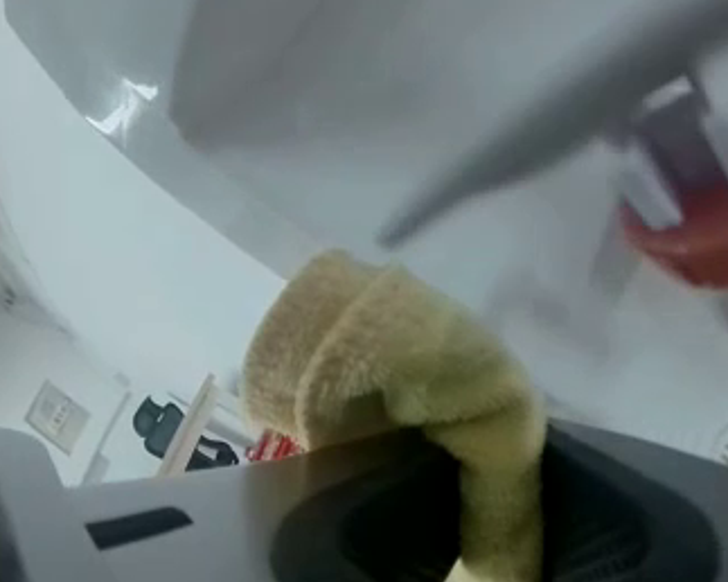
i need the depth for point (258, 481)
7.8 cm
How far does the yellow cloth located at (420, 373) lie from the point of view of this shot?
8.5 cm
What's the straight distance from point (188, 330) over to the yellow cloth located at (420, 373)?
121.9 cm
I'd like the distance from the camera to point (530, 404).
8.1 cm
how far away is point (397, 359) from the camera in this shot
8.6 cm
